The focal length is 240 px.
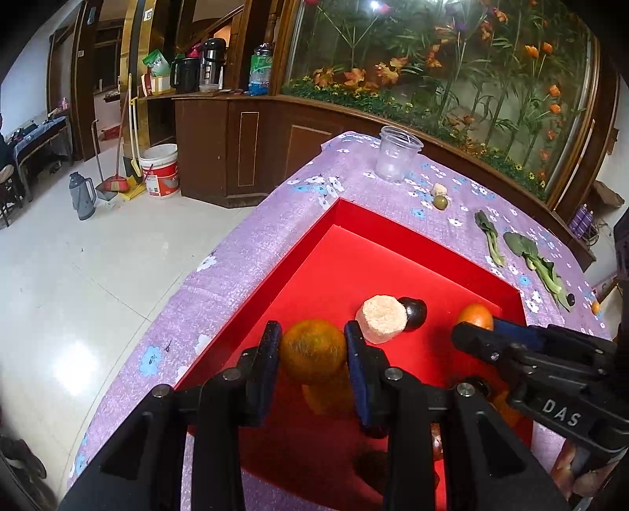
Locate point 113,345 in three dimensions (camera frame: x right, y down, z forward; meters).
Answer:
(-0.859, 0.347, 0.729)

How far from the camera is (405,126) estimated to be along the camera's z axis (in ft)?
3.43

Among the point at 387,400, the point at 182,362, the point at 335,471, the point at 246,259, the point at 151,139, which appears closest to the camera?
the point at 387,400

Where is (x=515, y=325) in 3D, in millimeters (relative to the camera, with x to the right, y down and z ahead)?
(147, 44, 126)

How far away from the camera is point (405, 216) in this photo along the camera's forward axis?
316mm

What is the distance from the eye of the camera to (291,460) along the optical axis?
4.06 inches

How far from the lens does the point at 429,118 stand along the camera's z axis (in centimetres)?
101.1

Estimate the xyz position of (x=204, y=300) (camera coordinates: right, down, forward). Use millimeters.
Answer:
(-81, 27, 165)

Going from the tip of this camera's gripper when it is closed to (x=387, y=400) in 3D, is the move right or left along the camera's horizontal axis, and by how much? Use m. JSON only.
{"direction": "right", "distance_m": 0.025}

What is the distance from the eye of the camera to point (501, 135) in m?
0.91

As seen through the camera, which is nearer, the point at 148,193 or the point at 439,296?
the point at 439,296

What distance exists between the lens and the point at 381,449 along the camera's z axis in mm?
113

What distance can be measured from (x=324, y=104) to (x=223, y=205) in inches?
35.16

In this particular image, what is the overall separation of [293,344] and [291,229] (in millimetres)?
154

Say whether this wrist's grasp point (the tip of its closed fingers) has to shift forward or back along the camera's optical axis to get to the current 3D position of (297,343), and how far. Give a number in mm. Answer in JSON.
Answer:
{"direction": "back", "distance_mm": 27}

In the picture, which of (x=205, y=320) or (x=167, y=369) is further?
(x=205, y=320)

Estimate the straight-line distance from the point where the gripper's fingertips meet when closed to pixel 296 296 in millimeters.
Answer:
59

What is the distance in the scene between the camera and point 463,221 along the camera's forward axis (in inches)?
13.70

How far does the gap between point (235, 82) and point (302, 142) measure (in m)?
0.58

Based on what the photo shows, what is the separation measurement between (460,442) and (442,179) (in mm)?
565

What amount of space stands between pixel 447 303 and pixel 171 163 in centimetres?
174.2

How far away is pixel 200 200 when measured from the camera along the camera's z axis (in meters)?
1.51

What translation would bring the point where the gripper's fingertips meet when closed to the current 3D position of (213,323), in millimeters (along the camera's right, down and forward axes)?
(-67, 5, 18)

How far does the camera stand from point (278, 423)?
0.12m

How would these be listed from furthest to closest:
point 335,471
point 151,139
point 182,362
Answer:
point 151,139, point 182,362, point 335,471

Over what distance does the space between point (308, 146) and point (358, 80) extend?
1.550 ft

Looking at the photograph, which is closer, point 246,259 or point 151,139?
point 246,259
